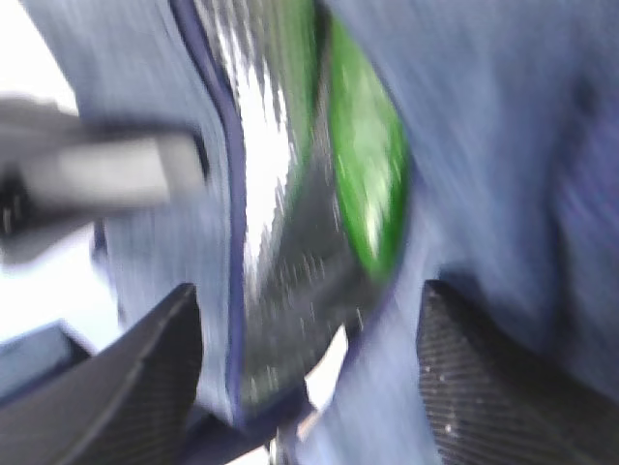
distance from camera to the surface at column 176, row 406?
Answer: 10.2cm
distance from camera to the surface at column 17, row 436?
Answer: 6.1cm
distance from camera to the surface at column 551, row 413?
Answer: 6.7cm
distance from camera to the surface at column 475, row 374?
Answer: 8.5cm
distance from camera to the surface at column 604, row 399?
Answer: 7.1cm
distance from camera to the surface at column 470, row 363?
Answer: 8.8cm
